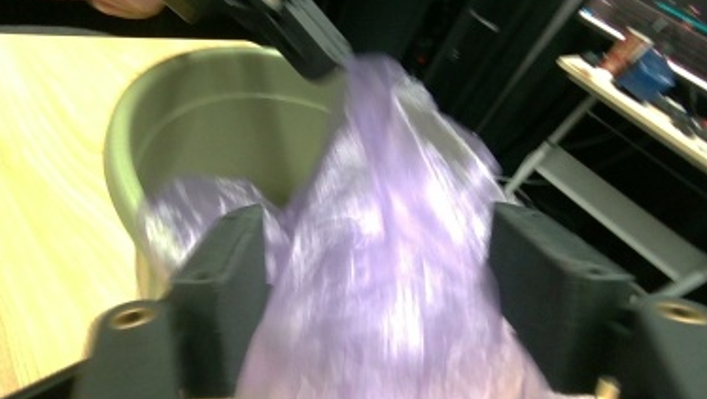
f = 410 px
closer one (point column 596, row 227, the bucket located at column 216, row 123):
the bucket located at column 216, row 123
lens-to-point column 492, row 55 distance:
197.1 cm
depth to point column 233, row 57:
23.9 cm
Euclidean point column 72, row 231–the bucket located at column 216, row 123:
18.0 cm
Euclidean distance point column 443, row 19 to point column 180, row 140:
163.3 cm
